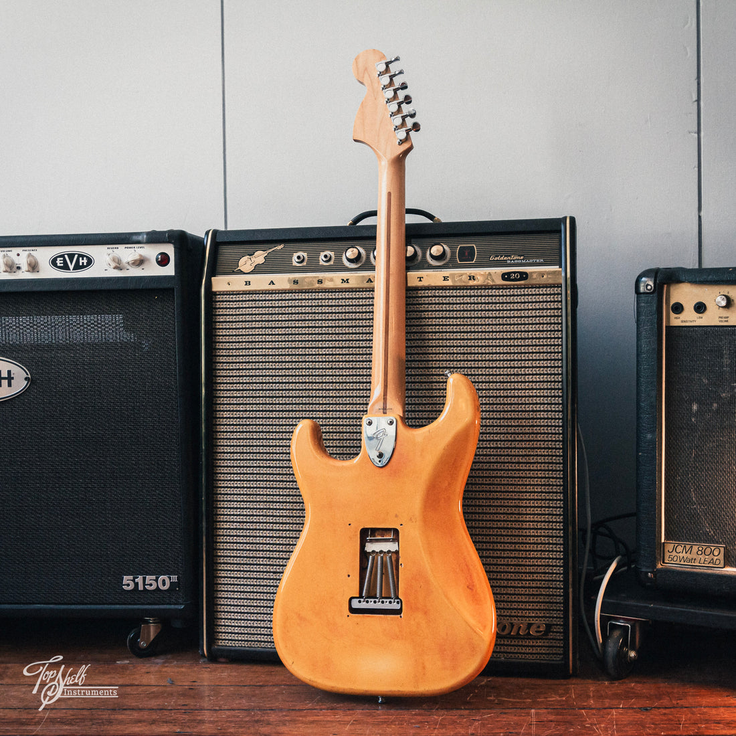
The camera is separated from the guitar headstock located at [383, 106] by 1.50 metres.
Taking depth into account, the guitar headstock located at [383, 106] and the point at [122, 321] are 0.54 metres apart.
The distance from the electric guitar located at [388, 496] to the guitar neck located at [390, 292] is 0.31 metres.
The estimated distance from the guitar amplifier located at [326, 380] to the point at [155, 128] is 0.75 metres.
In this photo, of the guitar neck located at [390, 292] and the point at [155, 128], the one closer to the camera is the guitar neck located at [390, 292].
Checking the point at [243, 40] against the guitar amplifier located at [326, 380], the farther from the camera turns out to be the point at [243, 40].
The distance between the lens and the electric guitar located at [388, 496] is 1.34 metres.
